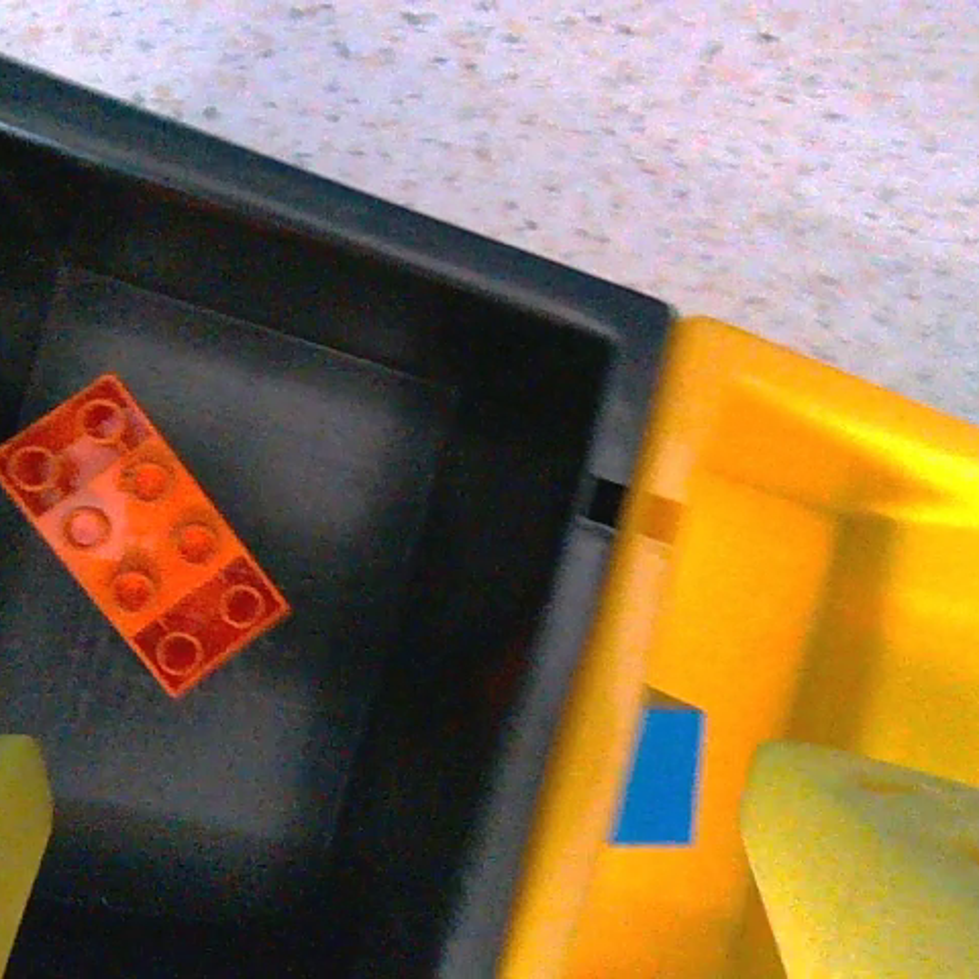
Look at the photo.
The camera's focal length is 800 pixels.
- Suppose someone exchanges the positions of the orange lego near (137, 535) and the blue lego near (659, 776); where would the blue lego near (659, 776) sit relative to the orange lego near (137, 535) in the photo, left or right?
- Left
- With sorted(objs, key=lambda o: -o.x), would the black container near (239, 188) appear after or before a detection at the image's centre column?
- After
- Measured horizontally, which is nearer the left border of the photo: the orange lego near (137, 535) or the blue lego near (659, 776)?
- The orange lego
